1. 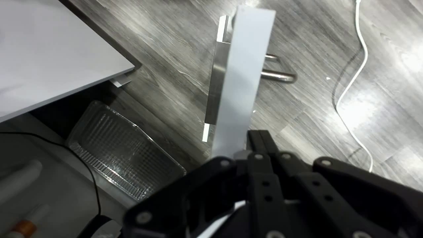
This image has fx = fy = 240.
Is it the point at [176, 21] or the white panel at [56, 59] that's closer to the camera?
the white panel at [56, 59]
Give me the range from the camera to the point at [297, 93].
approx. 928 millimeters
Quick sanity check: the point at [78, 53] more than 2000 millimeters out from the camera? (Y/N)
N
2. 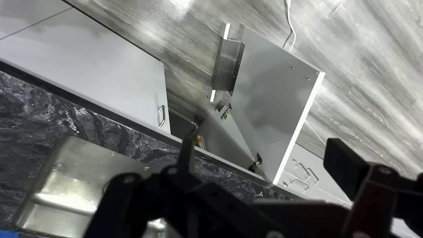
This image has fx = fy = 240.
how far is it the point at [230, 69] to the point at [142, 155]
approx. 891 millimeters
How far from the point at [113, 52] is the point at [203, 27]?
approx. 556 millimeters
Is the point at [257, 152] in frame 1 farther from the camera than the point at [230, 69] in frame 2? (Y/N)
N
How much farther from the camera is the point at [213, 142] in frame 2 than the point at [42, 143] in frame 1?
361 millimeters
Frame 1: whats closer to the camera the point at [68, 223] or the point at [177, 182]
the point at [177, 182]
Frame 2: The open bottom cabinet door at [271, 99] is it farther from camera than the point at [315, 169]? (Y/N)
N
